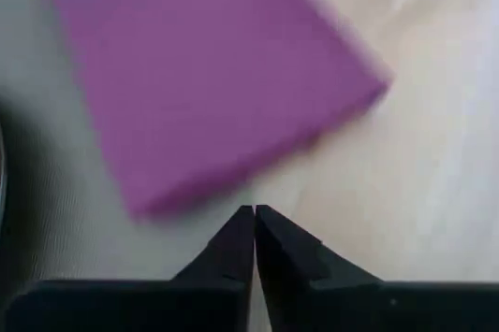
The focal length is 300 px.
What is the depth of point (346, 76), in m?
0.125
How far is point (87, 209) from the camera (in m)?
0.140
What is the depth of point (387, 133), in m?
0.129
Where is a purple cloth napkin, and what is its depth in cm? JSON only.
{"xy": [220, 75], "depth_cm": 13.5}
